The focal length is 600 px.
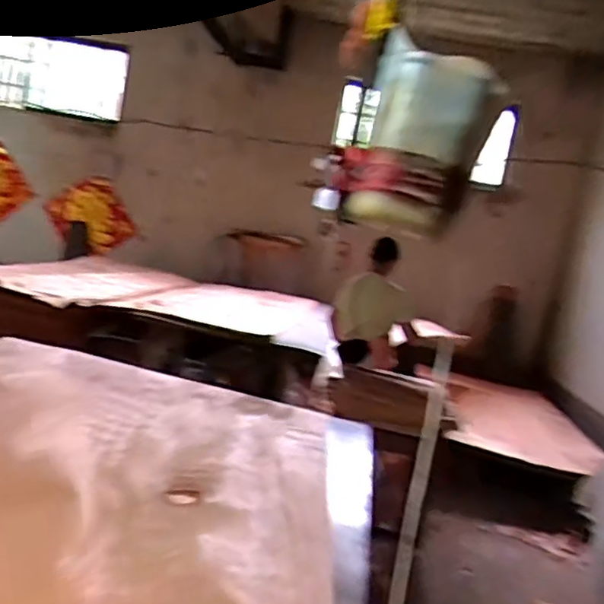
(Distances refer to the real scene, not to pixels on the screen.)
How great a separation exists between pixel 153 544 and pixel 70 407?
0.83 m

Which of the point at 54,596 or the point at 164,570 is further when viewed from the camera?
the point at 164,570

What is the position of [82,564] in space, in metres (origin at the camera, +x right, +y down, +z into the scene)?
(-0.394, 0.472, 1.076)

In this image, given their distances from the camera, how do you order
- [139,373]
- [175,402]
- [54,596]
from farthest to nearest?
[139,373] → [175,402] → [54,596]

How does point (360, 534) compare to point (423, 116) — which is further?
point (360, 534)

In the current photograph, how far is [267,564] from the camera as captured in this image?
44.59 inches

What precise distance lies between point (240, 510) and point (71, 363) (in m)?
1.12

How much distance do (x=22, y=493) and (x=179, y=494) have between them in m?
0.34

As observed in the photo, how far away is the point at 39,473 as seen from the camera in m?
1.32

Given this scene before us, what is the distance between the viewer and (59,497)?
1264mm

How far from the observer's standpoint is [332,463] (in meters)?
1.68

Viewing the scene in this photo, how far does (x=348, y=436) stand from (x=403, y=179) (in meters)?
1.68

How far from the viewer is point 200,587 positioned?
1.05 m

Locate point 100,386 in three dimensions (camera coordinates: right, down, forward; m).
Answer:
(-0.688, 0.289, 2.039)

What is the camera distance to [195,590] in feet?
3.42

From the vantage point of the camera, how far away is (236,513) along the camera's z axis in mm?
1333

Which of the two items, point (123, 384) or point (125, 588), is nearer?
point (125, 588)

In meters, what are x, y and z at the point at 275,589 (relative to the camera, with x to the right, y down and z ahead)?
(-0.047, 0.516, 1.075)

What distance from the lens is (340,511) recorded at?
147.5cm

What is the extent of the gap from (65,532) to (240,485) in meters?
0.45

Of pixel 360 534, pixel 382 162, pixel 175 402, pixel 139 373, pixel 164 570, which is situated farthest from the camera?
pixel 139 373

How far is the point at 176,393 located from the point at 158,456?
0.52 m

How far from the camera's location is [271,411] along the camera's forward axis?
2113 mm
